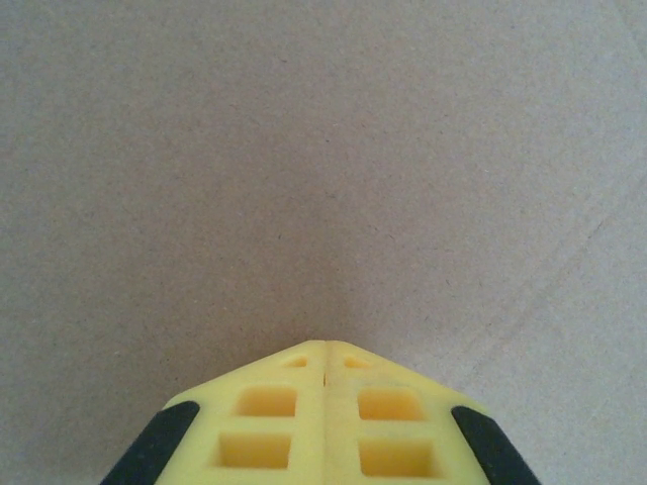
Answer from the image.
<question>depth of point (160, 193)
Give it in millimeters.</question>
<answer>It's roughly 82 mm from the lens.</answer>
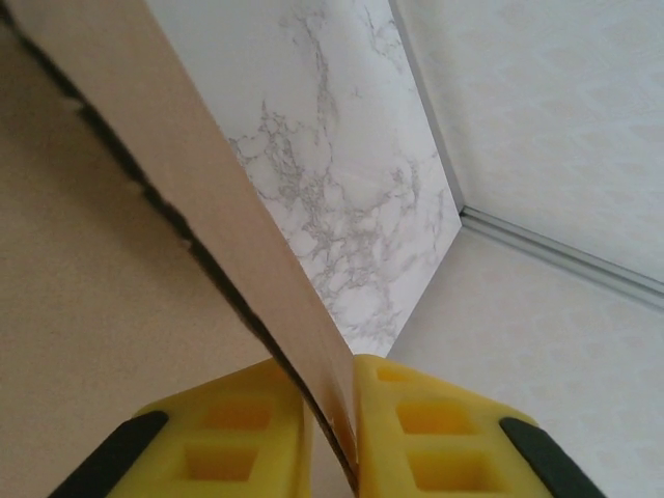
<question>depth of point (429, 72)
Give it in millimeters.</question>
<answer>It's roughly 392 mm from the lens.</answer>
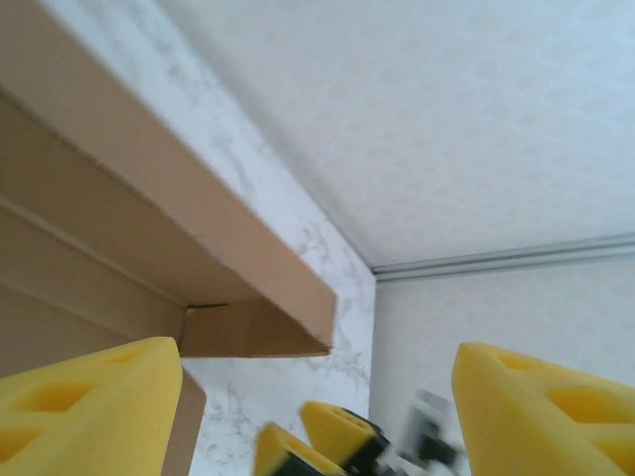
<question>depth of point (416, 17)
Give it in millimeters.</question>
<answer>It's roughly 416 mm from the lens.</answer>
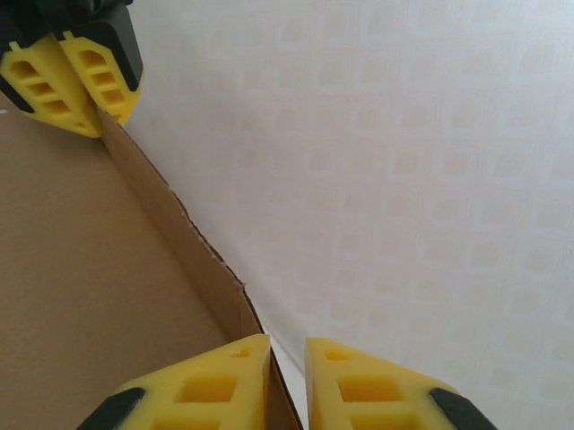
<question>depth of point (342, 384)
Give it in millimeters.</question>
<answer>It's roughly 68 mm from the lens.</answer>
